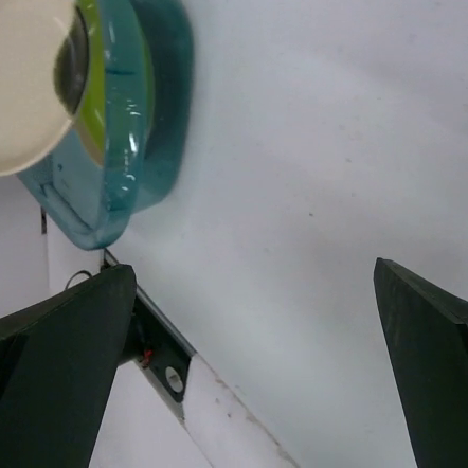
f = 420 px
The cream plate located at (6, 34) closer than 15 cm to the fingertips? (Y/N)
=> N
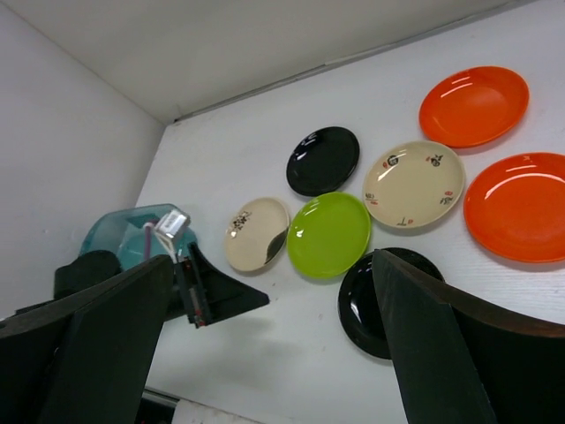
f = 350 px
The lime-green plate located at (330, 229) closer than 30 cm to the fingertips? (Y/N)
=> N
